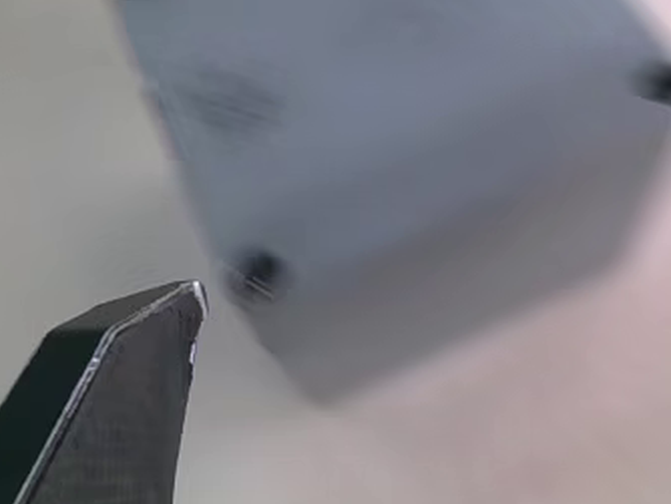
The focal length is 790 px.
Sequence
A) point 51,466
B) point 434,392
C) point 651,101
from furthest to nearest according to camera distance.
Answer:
point 434,392, point 651,101, point 51,466

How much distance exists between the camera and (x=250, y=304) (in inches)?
4.39

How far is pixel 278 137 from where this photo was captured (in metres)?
0.119

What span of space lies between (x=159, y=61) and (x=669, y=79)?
0.082 m

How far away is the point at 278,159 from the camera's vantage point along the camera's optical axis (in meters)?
0.117

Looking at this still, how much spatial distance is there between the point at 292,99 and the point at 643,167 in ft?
0.203

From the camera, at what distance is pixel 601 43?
11.9cm

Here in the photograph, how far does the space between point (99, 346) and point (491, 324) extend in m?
0.104

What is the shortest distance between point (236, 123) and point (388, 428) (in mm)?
73

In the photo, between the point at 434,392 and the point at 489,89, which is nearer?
the point at 489,89

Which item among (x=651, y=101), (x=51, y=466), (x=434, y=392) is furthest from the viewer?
(x=434, y=392)

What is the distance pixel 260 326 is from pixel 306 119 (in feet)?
0.104

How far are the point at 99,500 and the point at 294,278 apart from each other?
0.046 m

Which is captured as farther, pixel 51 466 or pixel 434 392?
pixel 434 392

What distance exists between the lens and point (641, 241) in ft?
0.532

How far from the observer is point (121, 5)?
13.3 cm

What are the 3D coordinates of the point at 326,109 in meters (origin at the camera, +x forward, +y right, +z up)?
(0.120, -0.001, 0.022)

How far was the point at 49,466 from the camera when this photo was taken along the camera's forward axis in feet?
0.209

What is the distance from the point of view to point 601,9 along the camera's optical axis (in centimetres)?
12.2

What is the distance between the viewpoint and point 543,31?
0.397ft

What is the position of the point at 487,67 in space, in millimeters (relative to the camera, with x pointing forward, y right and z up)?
(119, 23, 29)

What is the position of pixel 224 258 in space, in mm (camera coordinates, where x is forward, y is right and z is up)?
(110, -15, -1)

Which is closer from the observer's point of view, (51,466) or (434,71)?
(51,466)
